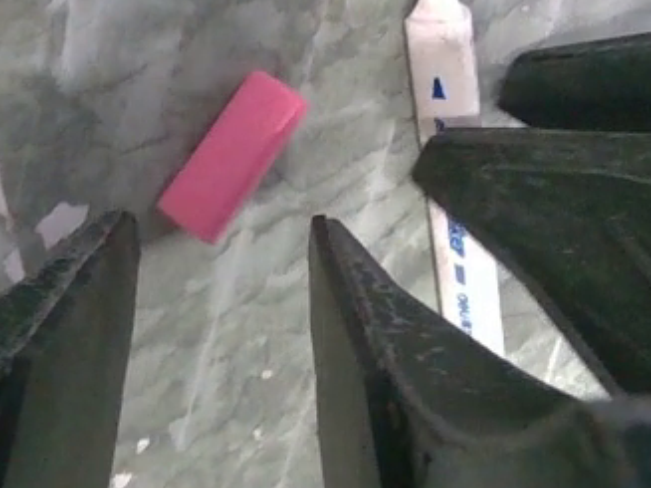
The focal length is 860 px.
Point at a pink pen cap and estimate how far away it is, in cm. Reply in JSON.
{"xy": [231, 156], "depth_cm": 14.9}
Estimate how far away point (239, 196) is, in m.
0.151
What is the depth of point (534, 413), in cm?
6.8
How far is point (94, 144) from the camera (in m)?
0.145
